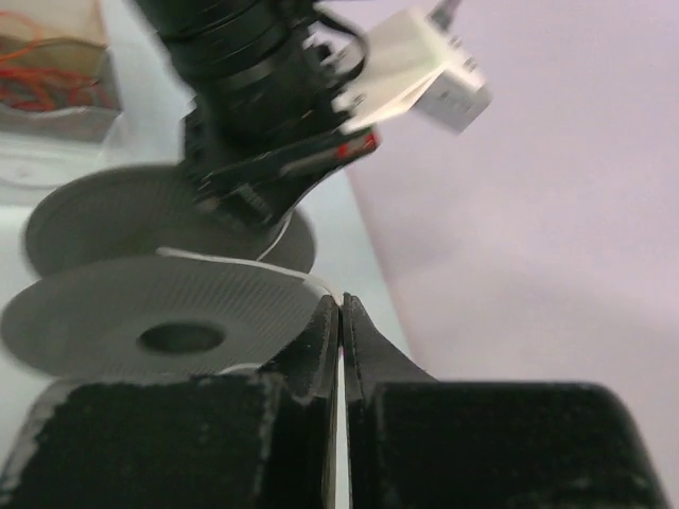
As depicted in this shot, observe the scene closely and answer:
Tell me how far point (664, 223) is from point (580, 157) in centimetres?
11.3

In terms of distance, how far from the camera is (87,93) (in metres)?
0.42

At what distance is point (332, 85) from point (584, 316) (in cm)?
44.5

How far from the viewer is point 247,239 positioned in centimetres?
27.6

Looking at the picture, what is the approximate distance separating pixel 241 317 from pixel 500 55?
19.33 inches

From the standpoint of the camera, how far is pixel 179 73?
0.18 metres

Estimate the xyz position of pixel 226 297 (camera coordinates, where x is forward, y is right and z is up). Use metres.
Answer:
(0.245, -0.070, -0.024)

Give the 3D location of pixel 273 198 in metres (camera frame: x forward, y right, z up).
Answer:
(0.241, -0.041, 0.034)

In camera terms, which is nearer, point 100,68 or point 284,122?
point 284,122

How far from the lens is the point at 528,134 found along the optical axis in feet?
1.72

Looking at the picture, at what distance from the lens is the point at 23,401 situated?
33.5 cm

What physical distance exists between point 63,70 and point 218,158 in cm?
33.4

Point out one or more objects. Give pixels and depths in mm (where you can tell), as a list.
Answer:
- white cable (247, 262)
- box (53, 64): 405 mm

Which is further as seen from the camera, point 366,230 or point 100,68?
point 366,230

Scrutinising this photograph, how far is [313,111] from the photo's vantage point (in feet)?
0.64

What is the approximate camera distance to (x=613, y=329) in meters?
0.47

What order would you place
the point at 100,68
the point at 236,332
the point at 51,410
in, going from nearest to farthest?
1. the point at 51,410
2. the point at 236,332
3. the point at 100,68

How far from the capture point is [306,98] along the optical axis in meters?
0.19
